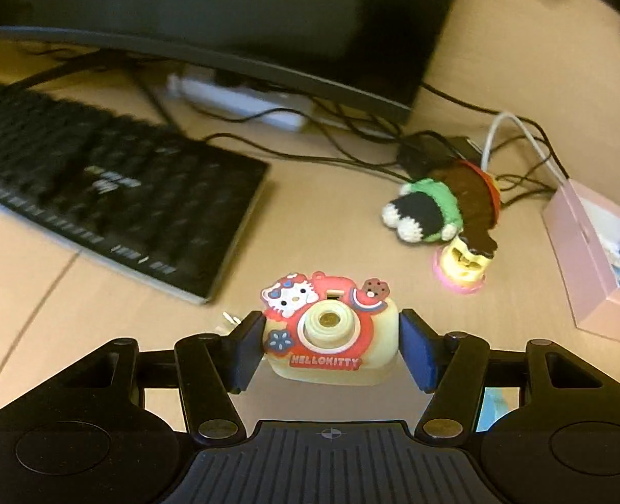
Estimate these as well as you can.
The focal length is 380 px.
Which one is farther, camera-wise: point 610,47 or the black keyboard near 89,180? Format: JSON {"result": "point 610,47"}
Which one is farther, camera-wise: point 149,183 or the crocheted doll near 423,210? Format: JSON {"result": "crocheted doll near 423,210"}
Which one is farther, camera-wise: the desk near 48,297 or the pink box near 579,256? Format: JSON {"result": "pink box"}
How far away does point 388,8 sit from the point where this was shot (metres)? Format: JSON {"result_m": 0.266}
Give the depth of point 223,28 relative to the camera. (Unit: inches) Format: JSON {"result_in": 11.7}
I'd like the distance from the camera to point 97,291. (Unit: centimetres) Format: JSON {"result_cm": 24.1}
